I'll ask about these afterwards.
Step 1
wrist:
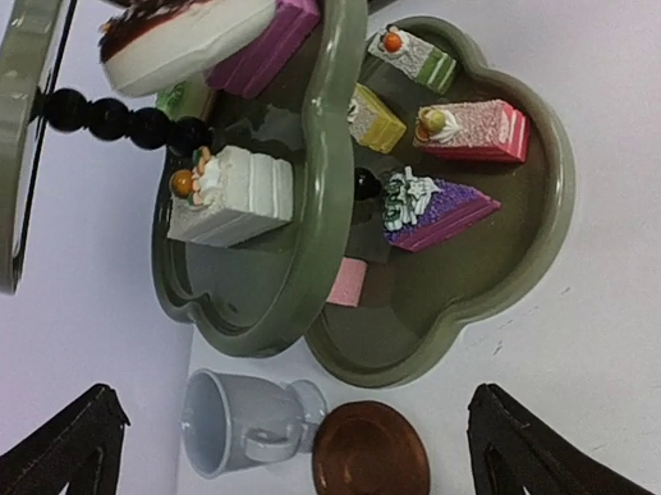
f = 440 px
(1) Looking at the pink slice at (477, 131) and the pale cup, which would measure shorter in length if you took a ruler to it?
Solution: The pink slice
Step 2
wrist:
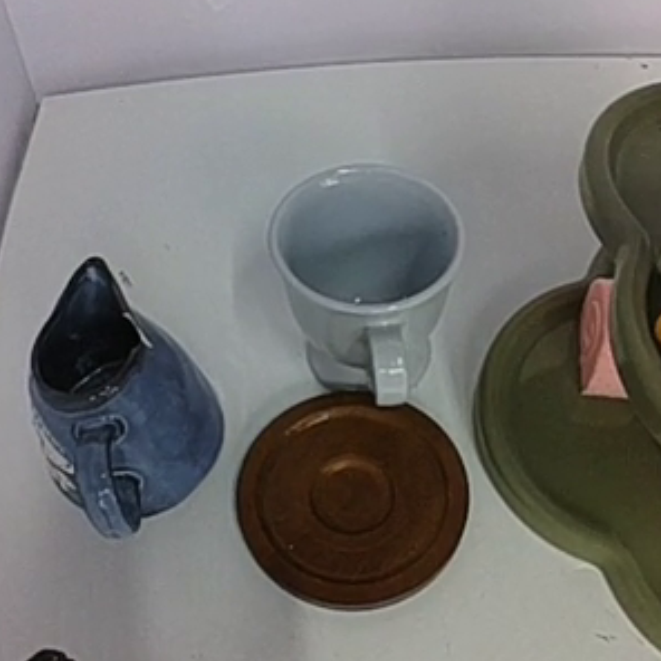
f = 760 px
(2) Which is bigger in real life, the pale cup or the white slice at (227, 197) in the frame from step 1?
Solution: The pale cup
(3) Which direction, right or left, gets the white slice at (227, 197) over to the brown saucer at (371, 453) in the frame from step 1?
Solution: Right
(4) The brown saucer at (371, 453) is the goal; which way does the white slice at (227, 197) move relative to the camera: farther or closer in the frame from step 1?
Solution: Farther
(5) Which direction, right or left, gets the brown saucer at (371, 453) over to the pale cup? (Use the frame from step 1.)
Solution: Left
